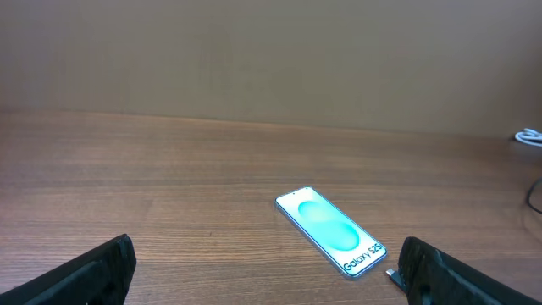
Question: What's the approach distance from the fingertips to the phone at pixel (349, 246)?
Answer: 17.3 cm

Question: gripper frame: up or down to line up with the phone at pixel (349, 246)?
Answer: down

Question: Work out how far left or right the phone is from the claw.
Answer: 9.3 cm right

